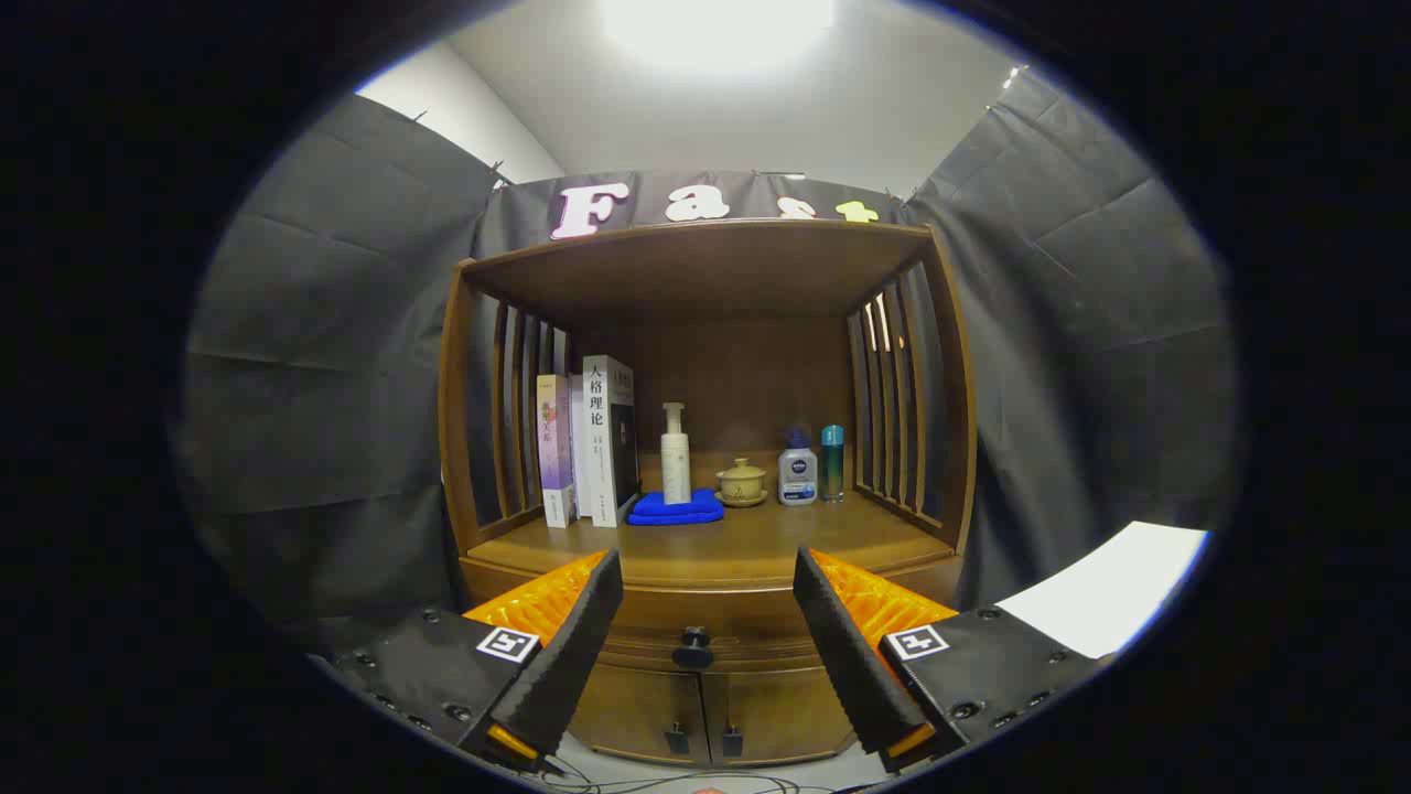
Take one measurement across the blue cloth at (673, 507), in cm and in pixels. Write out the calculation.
True size ~ 12.3 cm
Opposite edges: (633, 510), (721, 504)
Size in the image = sqrt((721 - 633)**2 + (510 - 504)**2) = 88 px
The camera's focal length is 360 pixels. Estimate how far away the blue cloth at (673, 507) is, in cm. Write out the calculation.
Depth = focal length * true size / size in the image = 360 * 12.3 / 88 = 50.3 cm
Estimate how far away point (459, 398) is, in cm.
32.3
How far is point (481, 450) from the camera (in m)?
0.834
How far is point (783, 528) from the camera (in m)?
0.442
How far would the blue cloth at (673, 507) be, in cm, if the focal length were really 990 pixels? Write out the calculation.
Depth = focal length * true size / size in the image = 990 * 12.3 / 88 = 138.4 cm
